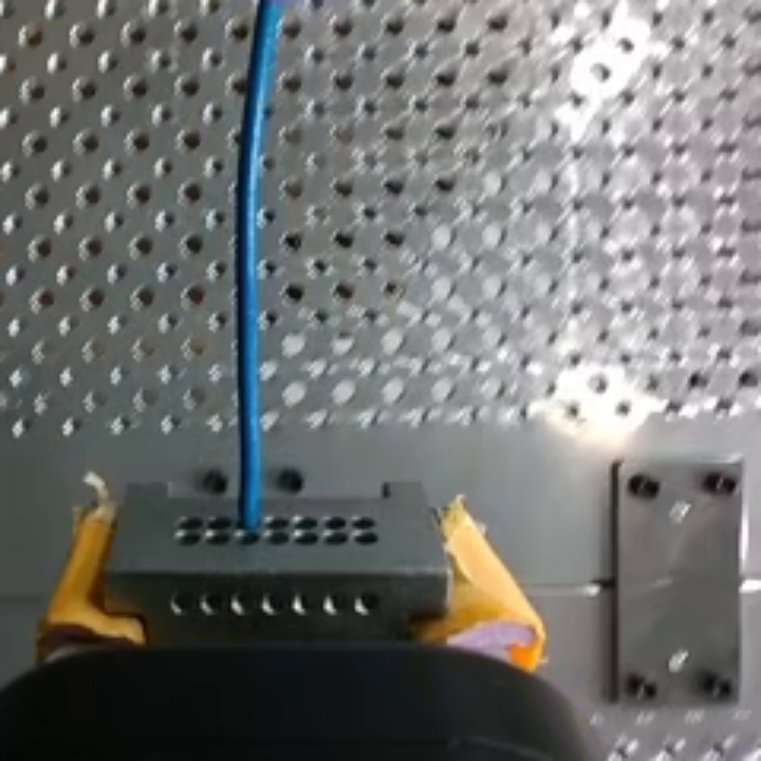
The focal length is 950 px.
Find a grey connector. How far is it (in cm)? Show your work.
Pixel: (277, 556)
Edges: (109, 562), (445, 562)
Apparent size = 445 − 109 = 336 px
Actual size ≈ 4.3 cm
Depth = focal length × actual size / apparent size = 950 × 4.3 / 336 = 12.2 cm
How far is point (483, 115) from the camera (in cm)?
37.3
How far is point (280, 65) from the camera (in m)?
0.371
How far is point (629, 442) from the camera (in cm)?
38.3
